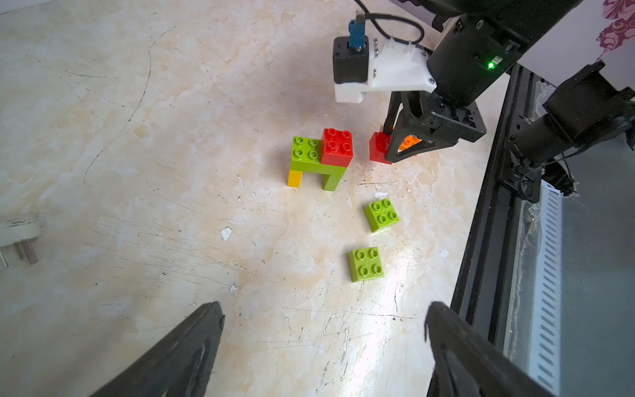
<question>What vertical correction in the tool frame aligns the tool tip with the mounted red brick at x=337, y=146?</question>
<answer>The gripper's vertical error to the mounted red brick at x=337, y=146, expressed in its own frame, is 2.0 cm up.</answer>
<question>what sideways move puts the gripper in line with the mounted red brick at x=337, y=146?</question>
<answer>The side-to-side move that centers the gripper on the mounted red brick at x=337, y=146 is 1.9 cm to the right.</answer>
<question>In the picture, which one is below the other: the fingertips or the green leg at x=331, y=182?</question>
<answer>In the picture, the fingertips are below the green leg at x=331, y=182.</answer>
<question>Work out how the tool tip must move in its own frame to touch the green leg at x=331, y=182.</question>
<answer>In the end effector's own frame, reaching the green leg at x=331, y=182 takes a move of 1.6 cm to the right, 3.0 cm down and 19.2 cm forward.</answer>
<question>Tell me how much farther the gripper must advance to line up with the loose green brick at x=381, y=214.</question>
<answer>Only counting the approach direction, the loose green brick at x=381, y=214 is forward of the fingertip plane by 17.2 cm.</answer>
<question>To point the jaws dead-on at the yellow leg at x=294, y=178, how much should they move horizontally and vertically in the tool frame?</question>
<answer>Aligning the claw with the yellow leg at x=294, y=178 in the gripper frame takes 3.1 cm to the left and 2.3 cm down.</answer>
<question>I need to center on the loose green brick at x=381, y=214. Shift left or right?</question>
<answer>In this image, the loose green brick at x=381, y=214 sits on the gripper's right.</answer>
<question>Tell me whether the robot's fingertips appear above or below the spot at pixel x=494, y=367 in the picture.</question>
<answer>The robot's fingertips appear above the spot at pixel x=494, y=367 in the picture.</answer>
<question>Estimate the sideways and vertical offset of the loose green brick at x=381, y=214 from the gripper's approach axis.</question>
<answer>Aligning the claw with the loose green brick at x=381, y=214 in the gripper frame takes 7.7 cm to the right and 6.2 cm down.</answer>
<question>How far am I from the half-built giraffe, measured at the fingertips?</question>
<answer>From the fingertips, the distance to the half-built giraffe comes to 17.0 cm.</answer>
